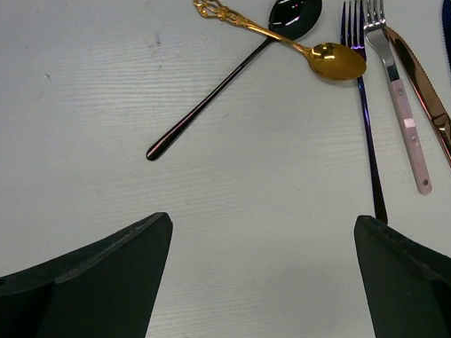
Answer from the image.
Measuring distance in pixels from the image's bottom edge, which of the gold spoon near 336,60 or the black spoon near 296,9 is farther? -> The black spoon.
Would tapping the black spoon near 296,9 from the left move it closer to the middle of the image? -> No.
